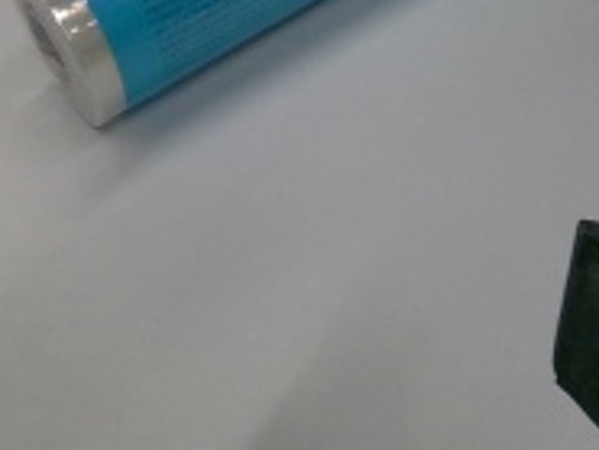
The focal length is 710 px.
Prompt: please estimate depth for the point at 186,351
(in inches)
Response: 7 inches

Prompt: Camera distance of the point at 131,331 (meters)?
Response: 0.18 meters

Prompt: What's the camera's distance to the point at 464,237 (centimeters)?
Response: 20 centimeters

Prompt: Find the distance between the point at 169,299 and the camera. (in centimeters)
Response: 19 centimeters

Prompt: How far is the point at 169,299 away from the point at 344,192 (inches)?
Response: 2 inches

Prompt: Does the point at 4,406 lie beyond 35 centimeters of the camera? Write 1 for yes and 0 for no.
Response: 0

